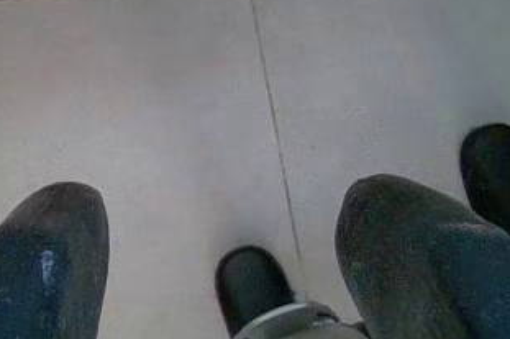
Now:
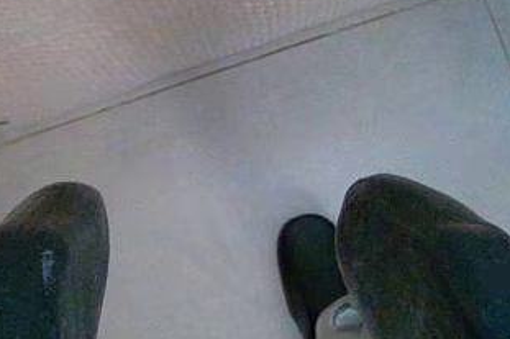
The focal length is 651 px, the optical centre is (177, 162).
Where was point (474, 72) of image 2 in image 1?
[222, 42]
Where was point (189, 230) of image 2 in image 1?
out of view
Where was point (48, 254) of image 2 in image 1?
on the gripper
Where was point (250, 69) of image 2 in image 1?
[2, 8]
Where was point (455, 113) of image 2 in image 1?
[196, 80]
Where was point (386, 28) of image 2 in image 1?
out of view
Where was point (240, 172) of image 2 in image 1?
out of view
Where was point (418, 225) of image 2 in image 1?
on the gripper
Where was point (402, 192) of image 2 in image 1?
on the gripper
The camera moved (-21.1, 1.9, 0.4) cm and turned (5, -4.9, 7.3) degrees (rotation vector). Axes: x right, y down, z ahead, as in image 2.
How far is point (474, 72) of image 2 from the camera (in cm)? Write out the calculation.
Same point in image 1: (222, 42)
Lens distortion: small
Without the rotation = (222, 42) rotated by (-5, 4.9, -7.3) degrees = (265, 91)
Shift in x = 265 - 474 = -209 px
Pixels from centre = 265 - 177 = 88 px
Depth = (focal length * move right - pixels from centre * move ahead) / shift = (651 * (-21.1) - 88 * 0.4) / (-209) = (-13736.1 - 35.2) / (-209) = -13771.3 / (-209) = 65.9 cm
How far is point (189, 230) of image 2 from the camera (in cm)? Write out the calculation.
Same point in image 1: out of view, so can't triangulate
Depth by eye: about 67.4 cm
